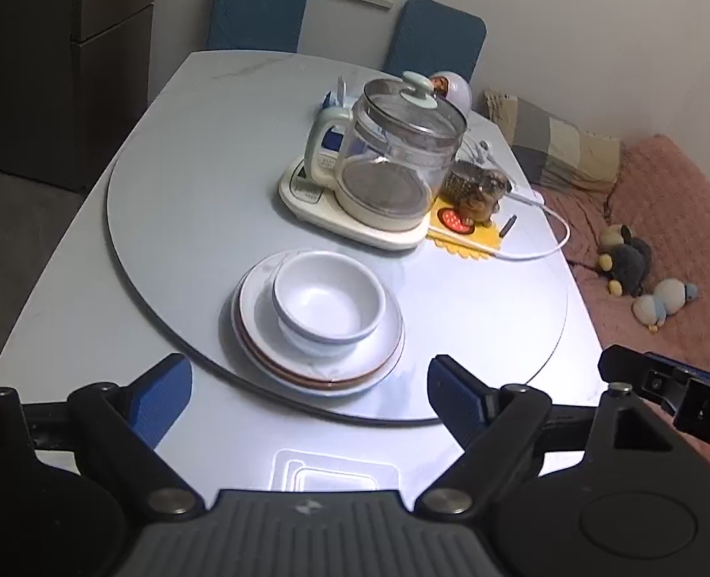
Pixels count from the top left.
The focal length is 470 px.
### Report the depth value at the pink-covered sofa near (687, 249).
146.5 centimetres

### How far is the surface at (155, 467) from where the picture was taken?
6.8 centimetres

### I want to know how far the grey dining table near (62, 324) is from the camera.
47.0 centimetres

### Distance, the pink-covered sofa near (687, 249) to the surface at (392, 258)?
146.2 centimetres

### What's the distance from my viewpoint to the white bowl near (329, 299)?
55.8 centimetres

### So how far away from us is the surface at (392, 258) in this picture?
67.9 centimetres

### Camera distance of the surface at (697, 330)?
131.4 centimetres

